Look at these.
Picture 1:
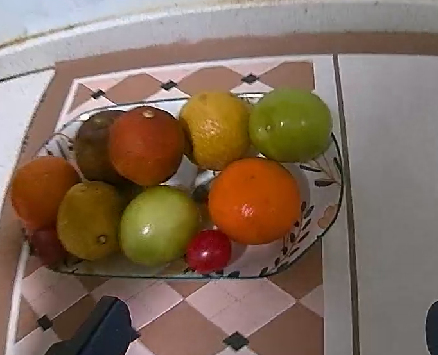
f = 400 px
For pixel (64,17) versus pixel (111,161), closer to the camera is pixel (111,161).
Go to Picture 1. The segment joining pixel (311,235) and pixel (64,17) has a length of 36 cm.
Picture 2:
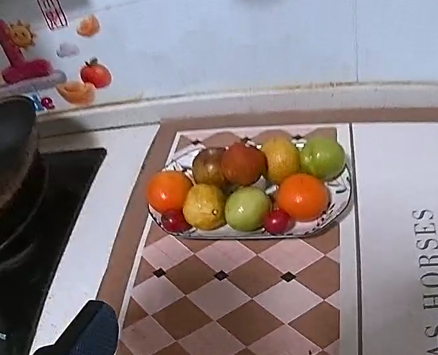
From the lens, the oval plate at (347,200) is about 47 cm away.
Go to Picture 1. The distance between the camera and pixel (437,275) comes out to 25 cm.
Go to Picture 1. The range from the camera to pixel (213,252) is 25 cm.
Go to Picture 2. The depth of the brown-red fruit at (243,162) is 47 cm.
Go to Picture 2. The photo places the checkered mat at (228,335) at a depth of 42 cm.
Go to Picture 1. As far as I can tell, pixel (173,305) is 28 cm from the camera.
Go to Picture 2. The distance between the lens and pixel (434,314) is 37 cm.
